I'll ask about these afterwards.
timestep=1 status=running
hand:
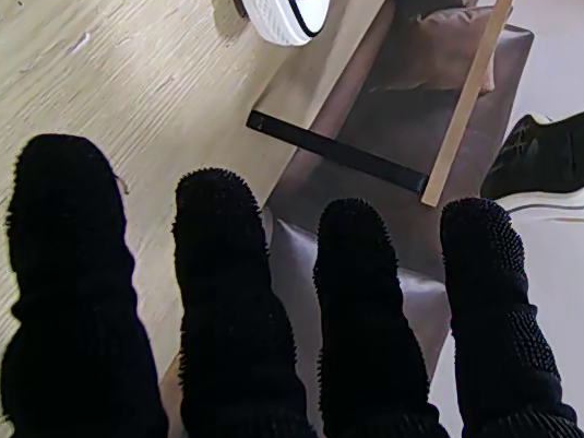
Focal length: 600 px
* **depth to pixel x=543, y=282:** 0.579 meters
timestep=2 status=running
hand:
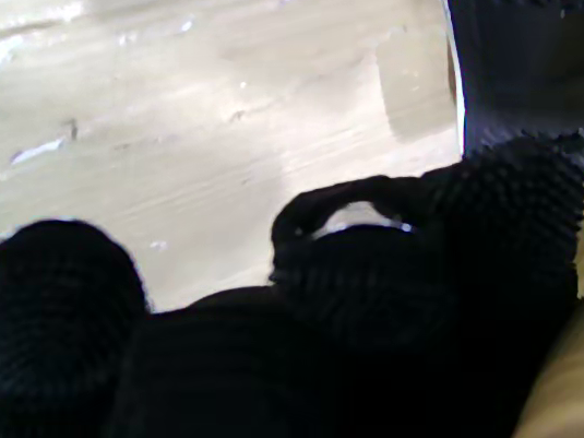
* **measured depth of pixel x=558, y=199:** 0.070 meters
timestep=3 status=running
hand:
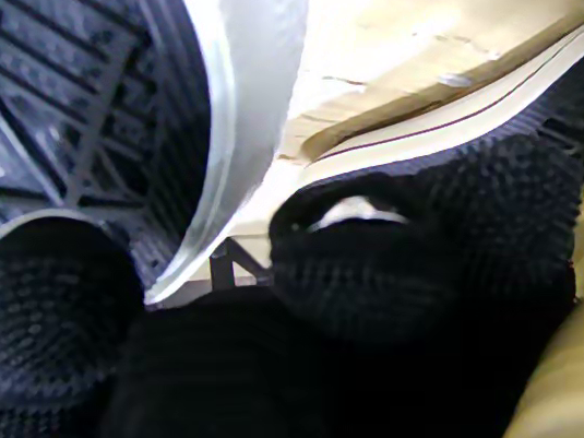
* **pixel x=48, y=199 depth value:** 0.100 meters
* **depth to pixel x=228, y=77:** 0.074 meters
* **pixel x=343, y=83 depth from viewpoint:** 0.207 meters
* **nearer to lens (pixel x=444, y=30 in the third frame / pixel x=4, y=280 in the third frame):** pixel x=4, y=280 in the third frame
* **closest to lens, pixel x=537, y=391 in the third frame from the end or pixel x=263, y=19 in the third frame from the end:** pixel x=537, y=391 in the third frame from the end
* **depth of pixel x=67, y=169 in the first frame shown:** 0.097 meters
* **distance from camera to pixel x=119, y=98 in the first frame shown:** 0.314 meters
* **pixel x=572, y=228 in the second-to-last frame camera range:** 0.072 meters
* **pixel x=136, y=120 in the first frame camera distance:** 0.339 meters
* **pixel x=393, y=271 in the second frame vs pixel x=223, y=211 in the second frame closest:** pixel x=393, y=271 in the second frame
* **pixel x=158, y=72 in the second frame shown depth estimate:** 0.168 meters
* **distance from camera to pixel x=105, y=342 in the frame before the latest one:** 0.074 meters
